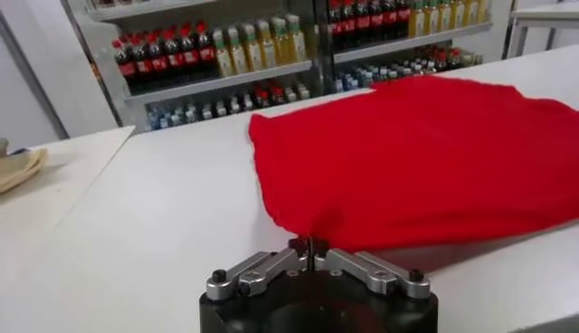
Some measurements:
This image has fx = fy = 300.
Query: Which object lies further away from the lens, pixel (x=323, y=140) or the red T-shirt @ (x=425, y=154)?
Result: Pixel (x=323, y=140)
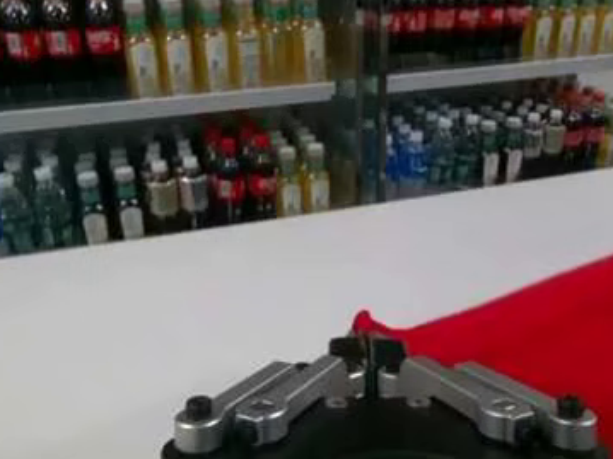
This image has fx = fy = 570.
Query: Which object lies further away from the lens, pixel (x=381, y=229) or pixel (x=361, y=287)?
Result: Pixel (x=381, y=229)
